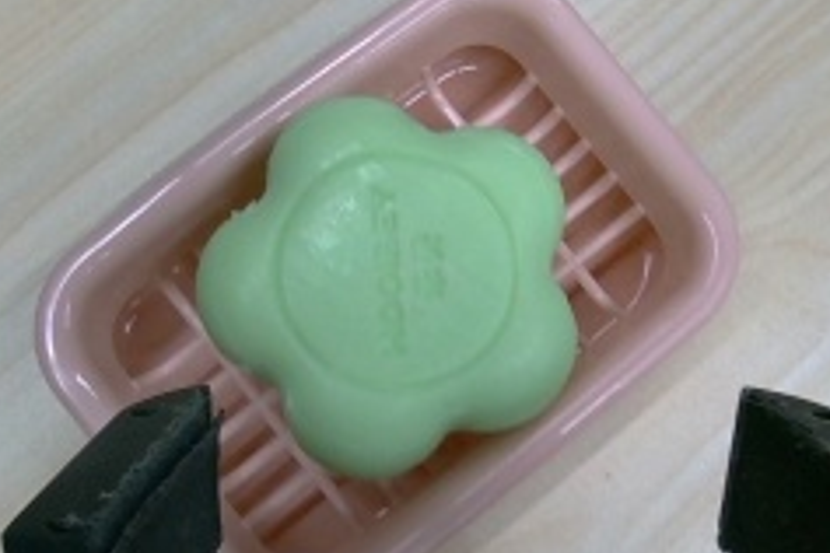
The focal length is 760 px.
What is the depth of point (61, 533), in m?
0.066
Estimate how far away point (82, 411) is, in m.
0.138
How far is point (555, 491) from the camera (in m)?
0.172
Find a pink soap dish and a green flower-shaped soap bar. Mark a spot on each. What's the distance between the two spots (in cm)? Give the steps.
Pink soap dish: at (481, 54), depth ~ 15.7 cm
Green flower-shaped soap bar: at (383, 299), depth ~ 12.1 cm
Offset across the image ~ 5.8 cm
Depth offset = 15.7 - 12.1 = 3.6 cm
Straight-line distance = sqrt(offset across the image**2 + depth offset**2) = sqrt(5.8**2 + 3.6**2) = 6.8 cm
